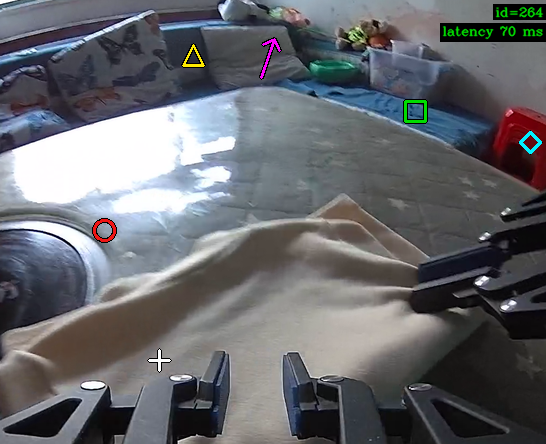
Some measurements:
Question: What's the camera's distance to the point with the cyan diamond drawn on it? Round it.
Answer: 5 feet

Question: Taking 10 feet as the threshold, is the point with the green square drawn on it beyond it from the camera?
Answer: no

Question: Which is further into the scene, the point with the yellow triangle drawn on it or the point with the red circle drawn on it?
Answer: the point with the yellow triangle drawn on it

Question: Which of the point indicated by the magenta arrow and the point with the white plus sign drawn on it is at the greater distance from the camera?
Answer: the point indicated by the magenta arrow

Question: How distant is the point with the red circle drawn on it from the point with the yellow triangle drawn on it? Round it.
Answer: 7 feet

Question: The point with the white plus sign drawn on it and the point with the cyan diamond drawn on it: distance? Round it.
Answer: 6 feet

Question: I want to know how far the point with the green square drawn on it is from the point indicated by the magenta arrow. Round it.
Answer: 3 feet

